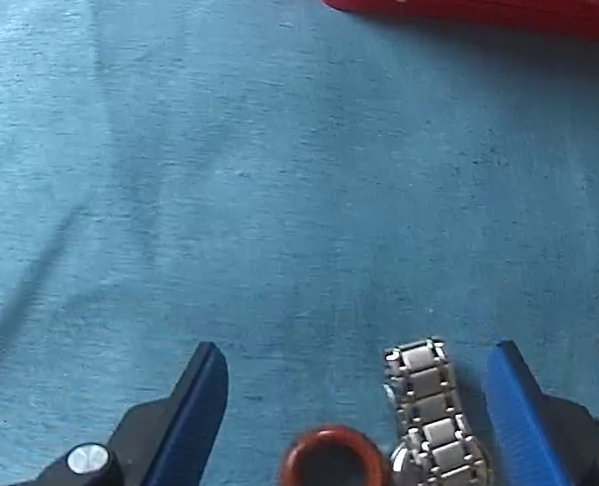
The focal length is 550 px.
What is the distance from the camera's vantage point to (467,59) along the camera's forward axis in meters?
0.202

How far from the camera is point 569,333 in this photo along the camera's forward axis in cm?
16.3

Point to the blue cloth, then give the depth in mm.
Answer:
(1, 83), 179 mm

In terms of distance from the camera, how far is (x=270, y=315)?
0.158m

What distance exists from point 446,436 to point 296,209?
0.267 feet

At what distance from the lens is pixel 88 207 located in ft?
0.538

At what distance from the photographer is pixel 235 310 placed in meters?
0.158

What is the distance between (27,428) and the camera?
0.139 m

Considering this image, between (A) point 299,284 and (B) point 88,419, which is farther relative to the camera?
(A) point 299,284

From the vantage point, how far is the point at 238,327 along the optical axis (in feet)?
0.511

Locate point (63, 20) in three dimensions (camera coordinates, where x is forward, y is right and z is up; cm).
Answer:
(19.2, -9.6, 8.7)

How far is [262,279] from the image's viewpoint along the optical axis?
162mm

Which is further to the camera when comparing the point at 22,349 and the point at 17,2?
the point at 17,2

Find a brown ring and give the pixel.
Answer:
(331, 474)

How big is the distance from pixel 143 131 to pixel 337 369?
3.89 inches

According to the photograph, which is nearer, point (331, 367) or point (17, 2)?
point (331, 367)

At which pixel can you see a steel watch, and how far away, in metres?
(436, 443), 0.137 metres

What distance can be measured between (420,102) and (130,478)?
0.160m

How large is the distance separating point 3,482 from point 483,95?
21.1 cm

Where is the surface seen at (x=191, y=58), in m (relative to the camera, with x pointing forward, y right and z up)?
(0.189, -0.040, 0.066)
